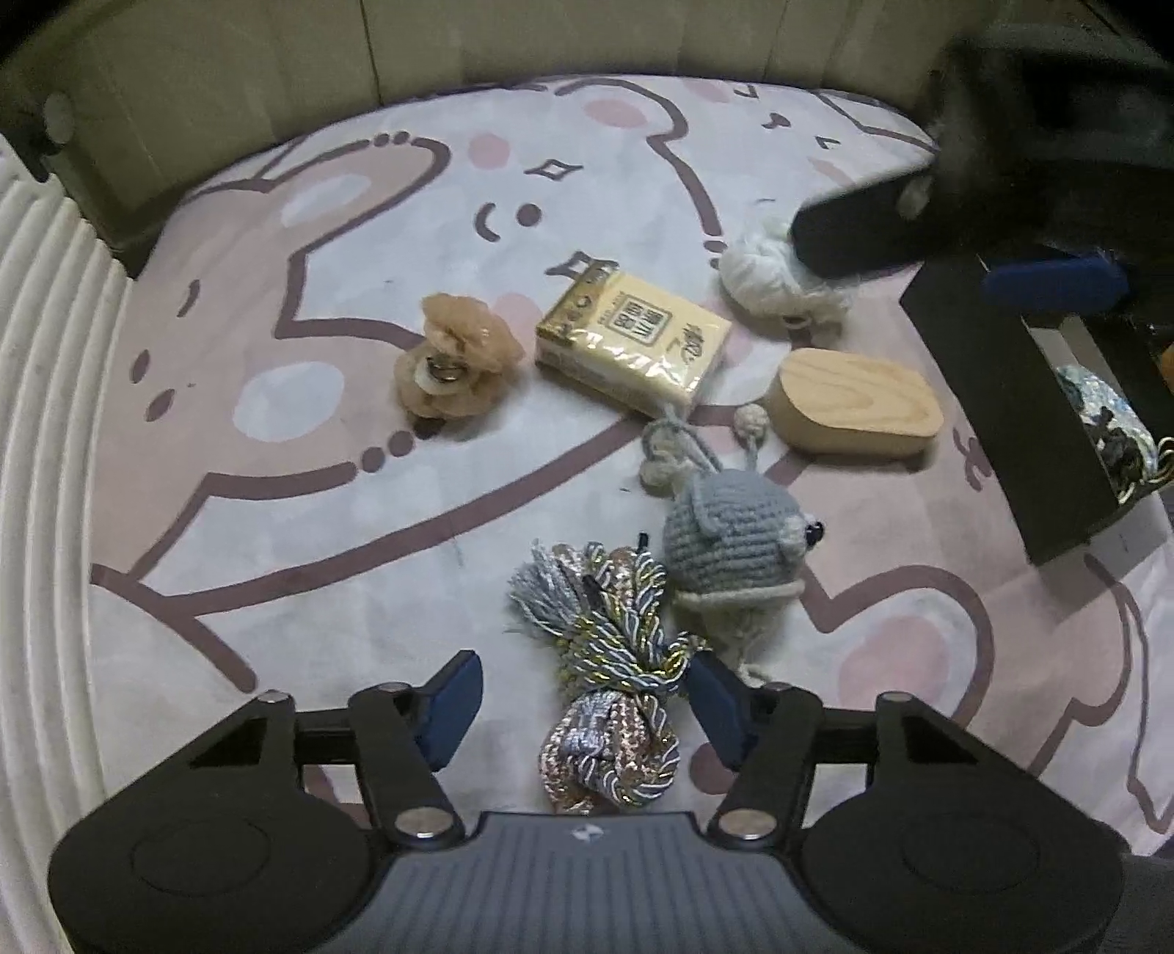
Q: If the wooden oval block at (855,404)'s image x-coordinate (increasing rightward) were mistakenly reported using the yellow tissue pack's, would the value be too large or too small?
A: too small
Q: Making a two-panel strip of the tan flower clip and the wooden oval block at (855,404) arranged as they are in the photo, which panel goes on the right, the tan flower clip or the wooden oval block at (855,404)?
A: the wooden oval block
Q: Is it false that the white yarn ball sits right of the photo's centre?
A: no
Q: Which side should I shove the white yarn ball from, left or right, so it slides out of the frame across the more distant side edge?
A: right
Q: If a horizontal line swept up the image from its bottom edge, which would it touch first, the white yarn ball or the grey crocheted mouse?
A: the grey crocheted mouse
